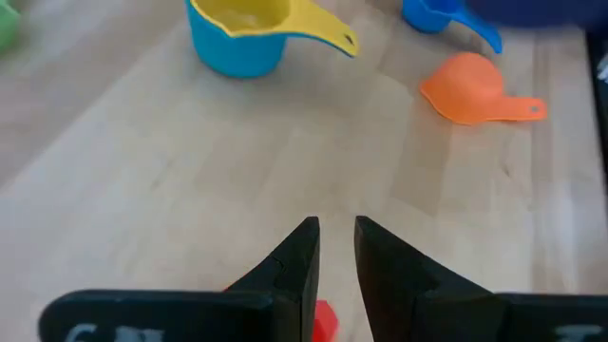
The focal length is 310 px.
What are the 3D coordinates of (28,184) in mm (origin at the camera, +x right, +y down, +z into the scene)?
(-173, 6, 190)

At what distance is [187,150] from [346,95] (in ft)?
0.506

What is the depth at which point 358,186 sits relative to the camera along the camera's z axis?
0.255 meters

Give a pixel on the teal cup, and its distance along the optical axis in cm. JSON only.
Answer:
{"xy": [233, 47], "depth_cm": 23.8}

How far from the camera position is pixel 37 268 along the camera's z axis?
0.567ft

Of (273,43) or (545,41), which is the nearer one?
(273,43)

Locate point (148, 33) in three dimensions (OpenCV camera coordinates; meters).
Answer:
(-0.137, -0.123, 0.266)

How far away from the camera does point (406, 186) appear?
268 mm

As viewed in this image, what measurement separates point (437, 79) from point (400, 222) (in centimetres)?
15.6

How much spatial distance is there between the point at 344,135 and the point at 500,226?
0.163m

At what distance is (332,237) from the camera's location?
22.9 cm

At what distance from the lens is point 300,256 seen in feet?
0.242

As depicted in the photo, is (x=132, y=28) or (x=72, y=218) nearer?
(x=72, y=218)

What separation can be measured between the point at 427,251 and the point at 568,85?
0.350 m

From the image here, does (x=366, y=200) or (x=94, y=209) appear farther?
(x=366, y=200)

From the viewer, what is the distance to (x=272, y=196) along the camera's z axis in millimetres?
230

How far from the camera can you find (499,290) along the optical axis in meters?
0.247

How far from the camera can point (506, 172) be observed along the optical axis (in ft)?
1.011
